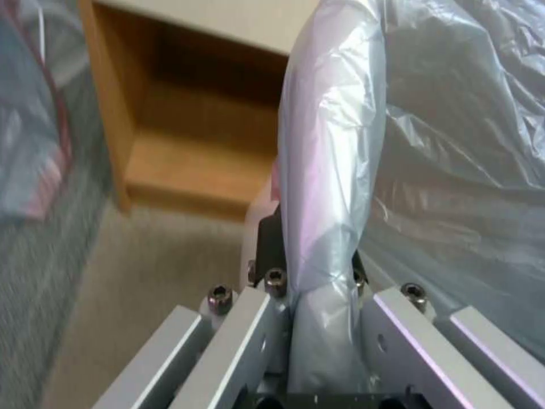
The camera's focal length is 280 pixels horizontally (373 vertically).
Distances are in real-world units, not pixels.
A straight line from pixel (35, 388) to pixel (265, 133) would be 448 mm long.
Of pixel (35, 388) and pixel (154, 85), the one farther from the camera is pixel (154, 85).
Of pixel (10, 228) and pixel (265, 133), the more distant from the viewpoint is pixel (265, 133).
